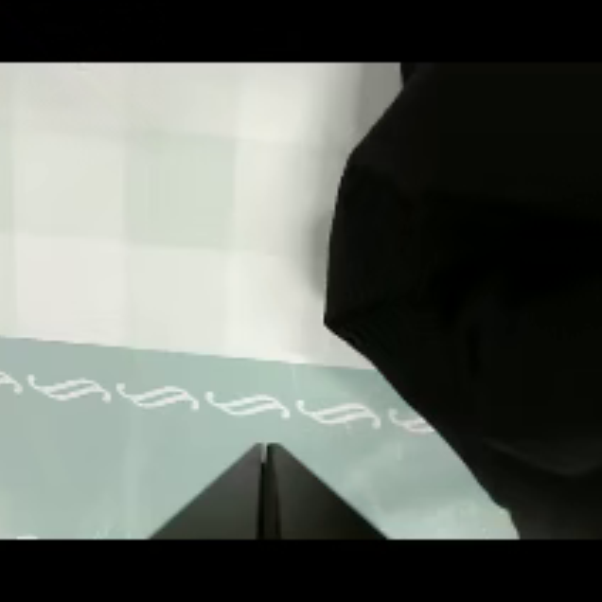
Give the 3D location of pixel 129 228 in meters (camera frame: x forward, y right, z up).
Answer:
(0.244, -0.065, 0.027)

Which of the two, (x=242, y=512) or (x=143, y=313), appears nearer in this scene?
(x=242, y=512)

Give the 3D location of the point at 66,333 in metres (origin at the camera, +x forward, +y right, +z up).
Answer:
(0.253, -0.093, -0.013)

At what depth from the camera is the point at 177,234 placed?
0.244 metres

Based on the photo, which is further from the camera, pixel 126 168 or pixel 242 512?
pixel 126 168

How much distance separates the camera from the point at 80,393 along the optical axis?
10.19 inches

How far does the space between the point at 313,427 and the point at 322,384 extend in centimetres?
1.9

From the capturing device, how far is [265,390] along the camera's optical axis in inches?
10.20

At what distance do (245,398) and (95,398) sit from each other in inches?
2.43

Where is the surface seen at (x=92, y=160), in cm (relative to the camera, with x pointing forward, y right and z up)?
(23.8, -7.7, 5.2)

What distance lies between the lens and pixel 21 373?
25.7cm

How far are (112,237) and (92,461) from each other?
9.6cm

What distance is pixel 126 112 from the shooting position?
23.4 cm

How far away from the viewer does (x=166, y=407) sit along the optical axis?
0.854ft

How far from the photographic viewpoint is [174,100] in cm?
23.3

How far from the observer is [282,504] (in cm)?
15.0

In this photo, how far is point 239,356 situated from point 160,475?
0.063 metres

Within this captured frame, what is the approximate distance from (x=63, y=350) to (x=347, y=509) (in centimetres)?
15.6

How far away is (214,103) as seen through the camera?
0.234 m

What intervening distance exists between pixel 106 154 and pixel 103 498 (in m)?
0.142
